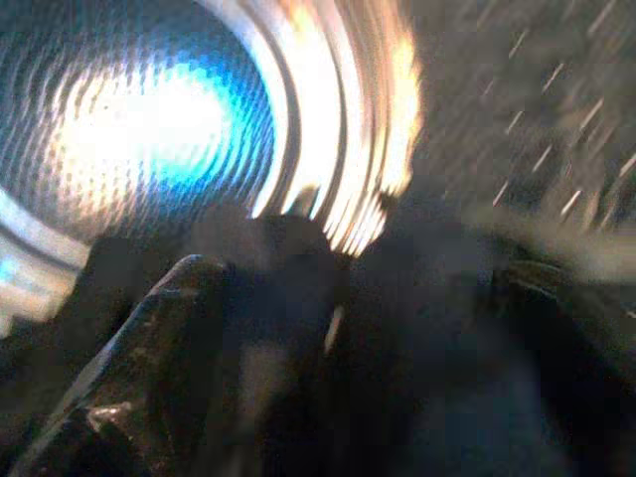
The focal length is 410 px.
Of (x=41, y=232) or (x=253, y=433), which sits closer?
(x=253, y=433)

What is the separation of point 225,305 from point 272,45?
422mm

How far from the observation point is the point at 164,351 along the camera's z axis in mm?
65

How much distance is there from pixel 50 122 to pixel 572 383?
49.4cm

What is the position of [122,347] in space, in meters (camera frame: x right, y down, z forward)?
(-0.030, 0.016, 0.060)

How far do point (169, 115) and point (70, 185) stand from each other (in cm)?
12.9

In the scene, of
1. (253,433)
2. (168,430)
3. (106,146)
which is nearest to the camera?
(168,430)

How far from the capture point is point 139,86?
1.375 feet

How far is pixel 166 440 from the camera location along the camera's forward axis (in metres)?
0.06

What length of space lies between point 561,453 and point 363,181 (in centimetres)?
41.0

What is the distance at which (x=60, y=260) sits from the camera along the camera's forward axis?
0.45 metres

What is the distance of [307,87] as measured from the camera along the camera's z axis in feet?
1.50

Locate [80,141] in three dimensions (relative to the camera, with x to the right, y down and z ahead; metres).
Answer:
(-0.251, -0.101, 0.421)

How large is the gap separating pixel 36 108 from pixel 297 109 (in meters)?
0.27

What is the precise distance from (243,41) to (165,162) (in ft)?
0.51

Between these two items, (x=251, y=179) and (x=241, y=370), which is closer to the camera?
(x=241, y=370)

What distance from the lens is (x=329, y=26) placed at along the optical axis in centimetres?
43.8

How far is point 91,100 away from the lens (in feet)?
1.36

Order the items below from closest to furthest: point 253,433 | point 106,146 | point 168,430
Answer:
point 168,430
point 253,433
point 106,146

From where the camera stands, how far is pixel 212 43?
0.43 metres

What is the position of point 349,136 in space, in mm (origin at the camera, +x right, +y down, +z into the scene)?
(32, -116, 465)

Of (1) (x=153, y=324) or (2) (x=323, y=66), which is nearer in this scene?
(1) (x=153, y=324)

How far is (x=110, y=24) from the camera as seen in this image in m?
0.40
